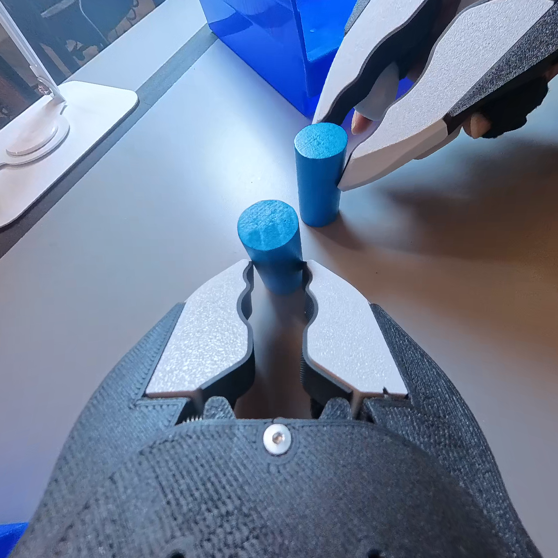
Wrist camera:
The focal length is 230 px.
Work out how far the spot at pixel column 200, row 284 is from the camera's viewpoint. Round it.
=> 17 centimeters
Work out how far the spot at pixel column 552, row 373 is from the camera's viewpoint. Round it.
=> 12 centimeters
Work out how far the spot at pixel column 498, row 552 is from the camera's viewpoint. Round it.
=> 4 centimeters
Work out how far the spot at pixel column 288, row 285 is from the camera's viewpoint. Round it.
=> 15 centimeters
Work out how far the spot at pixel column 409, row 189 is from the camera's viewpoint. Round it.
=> 18 centimeters
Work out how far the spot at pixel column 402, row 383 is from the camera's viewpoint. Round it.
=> 7 centimeters
